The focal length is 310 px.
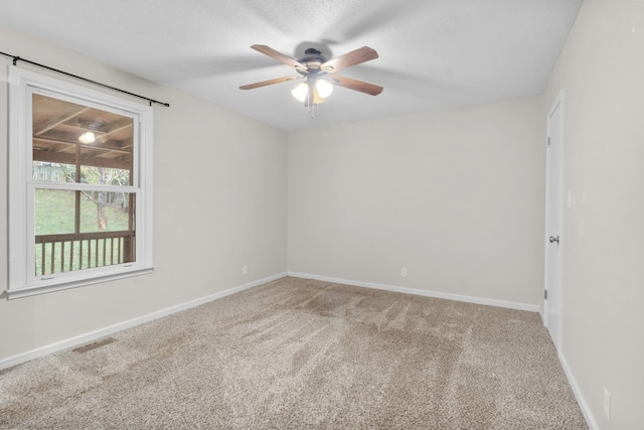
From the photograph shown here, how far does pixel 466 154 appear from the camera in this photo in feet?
13.2

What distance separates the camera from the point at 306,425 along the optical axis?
1.73m

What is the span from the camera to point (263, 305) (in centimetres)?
383

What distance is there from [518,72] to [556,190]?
1171 mm

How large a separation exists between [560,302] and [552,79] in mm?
2033

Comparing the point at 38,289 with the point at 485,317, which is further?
the point at 485,317

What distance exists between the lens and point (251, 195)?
15.3 feet

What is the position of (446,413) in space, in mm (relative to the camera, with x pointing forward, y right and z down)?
(1838, 727, 1159)

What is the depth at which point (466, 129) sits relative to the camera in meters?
4.03

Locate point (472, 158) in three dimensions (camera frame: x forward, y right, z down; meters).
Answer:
(3.99, 1.91, -0.72)

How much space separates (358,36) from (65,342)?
3.46 m

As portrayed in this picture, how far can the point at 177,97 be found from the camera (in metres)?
3.58

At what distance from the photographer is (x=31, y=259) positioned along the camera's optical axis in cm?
253

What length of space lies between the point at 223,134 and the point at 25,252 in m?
2.41

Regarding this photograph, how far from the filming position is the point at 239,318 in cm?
339

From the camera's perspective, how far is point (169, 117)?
350cm

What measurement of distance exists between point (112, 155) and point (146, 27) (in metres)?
1.39

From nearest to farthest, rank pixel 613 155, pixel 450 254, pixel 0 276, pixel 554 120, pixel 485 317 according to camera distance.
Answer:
pixel 613 155 < pixel 0 276 < pixel 554 120 < pixel 485 317 < pixel 450 254

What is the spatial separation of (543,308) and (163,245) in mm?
4153

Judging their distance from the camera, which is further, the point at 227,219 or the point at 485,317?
the point at 227,219

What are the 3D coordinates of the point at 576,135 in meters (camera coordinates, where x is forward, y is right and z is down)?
(2.14, 1.73, -0.54)

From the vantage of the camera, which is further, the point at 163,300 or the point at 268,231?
the point at 268,231

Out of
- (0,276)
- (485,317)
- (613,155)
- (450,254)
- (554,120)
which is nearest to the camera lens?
(613,155)
